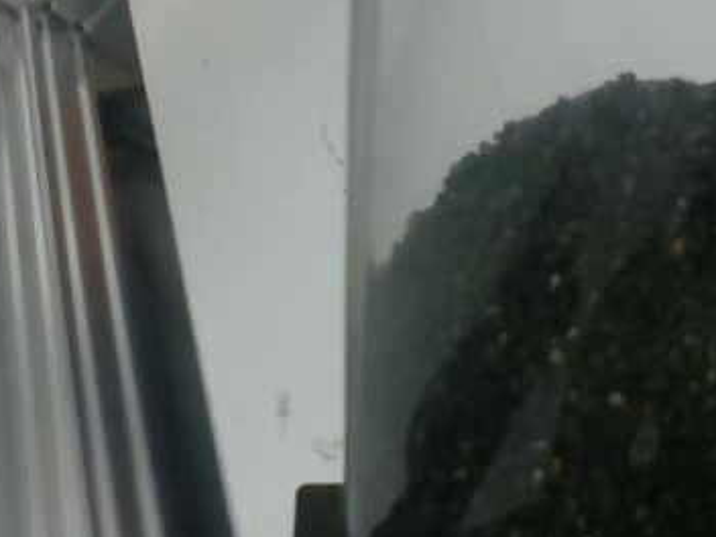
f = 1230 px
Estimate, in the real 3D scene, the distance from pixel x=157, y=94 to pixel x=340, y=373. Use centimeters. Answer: 26.8 cm
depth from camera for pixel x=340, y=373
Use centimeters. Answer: 49.4 cm
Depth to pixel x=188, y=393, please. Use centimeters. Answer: 79.8 cm
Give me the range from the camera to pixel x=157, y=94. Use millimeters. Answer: 696 mm
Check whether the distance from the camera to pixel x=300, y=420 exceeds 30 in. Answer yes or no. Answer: no
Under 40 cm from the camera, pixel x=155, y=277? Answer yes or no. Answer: no
